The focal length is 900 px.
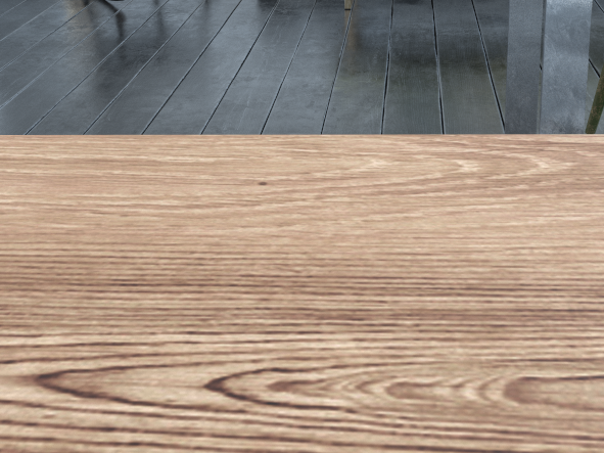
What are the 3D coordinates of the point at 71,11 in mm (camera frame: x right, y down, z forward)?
(-1031, -954, 3970)

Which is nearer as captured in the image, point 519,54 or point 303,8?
point 519,54

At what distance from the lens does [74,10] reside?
399 cm

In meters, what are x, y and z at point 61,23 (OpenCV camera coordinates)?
(-1.02, -0.86, 3.80)

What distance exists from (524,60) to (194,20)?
190 cm

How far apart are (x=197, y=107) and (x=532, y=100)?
1061mm

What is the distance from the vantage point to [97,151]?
0.20m

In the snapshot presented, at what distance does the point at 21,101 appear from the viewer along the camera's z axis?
2.91 meters

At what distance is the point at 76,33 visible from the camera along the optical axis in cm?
364

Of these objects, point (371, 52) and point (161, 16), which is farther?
point (161, 16)

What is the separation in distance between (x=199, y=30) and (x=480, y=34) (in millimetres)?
1126

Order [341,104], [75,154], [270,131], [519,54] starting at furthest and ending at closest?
1. [341,104]
2. [270,131]
3. [519,54]
4. [75,154]

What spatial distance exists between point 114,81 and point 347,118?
2.93 ft

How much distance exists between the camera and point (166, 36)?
354 centimetres

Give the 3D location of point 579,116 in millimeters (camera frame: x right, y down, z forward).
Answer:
(511, -201, 1625)

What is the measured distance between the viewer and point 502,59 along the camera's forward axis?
10.1ft

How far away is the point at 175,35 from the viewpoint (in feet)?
11.6

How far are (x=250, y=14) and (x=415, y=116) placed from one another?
1.40 meters

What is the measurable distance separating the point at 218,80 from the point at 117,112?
1.31 ft

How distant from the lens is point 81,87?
119 inches

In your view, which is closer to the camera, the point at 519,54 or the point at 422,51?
the point at 519,54

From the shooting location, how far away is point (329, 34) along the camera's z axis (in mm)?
3459

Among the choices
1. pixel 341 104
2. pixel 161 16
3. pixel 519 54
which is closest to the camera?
pixel 519 54
